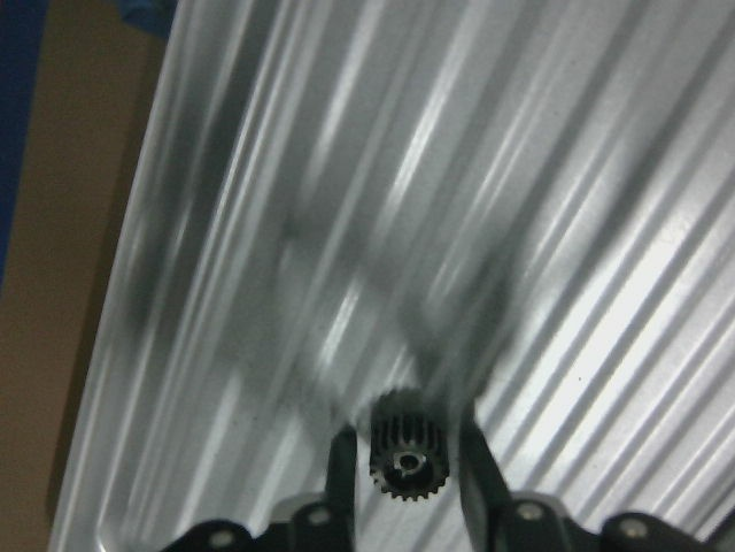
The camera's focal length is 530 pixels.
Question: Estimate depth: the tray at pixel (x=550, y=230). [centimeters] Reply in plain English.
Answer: 12.9 centimeters.

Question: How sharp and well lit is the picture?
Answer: It is somewhat blurry and grainy, with bright glare on the shiny ridged surface.

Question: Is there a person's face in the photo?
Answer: No

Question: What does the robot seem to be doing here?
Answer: Picking up or placing a small gear

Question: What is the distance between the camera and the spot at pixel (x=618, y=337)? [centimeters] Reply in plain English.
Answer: It's 14.0 centimeters away.

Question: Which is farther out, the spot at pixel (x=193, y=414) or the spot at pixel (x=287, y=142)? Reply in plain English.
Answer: the spot at pixel (x=193, y=414)

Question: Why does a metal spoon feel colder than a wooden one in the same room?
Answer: Metal conducts heat away from your hand faster than wood does.

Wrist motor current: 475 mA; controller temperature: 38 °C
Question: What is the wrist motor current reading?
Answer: 475 mA

